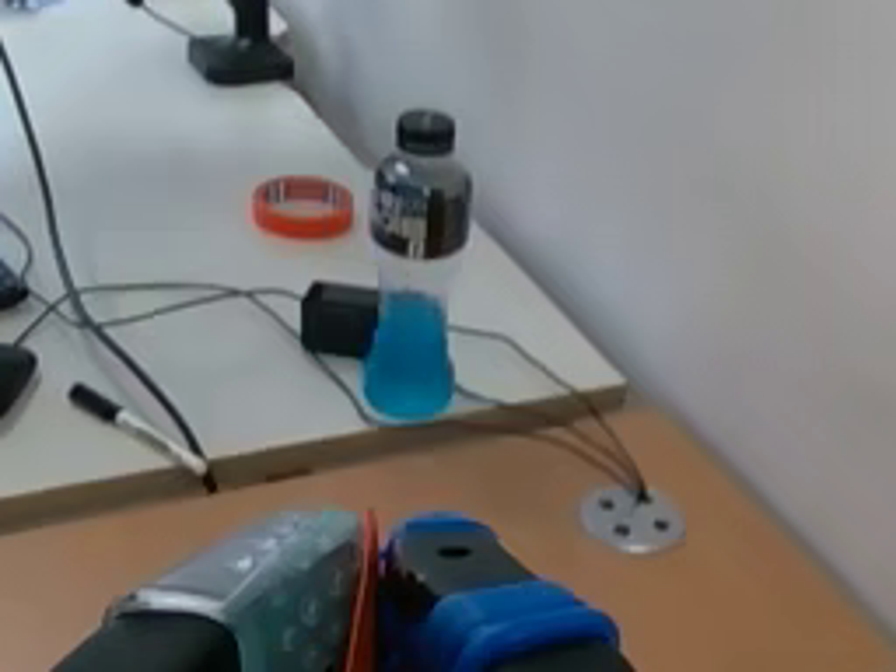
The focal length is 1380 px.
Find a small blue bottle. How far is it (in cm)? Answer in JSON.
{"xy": [425, 190], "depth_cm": 91.2}
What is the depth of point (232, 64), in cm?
148.7
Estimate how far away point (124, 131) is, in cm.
135.9
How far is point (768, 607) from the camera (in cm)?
91.3
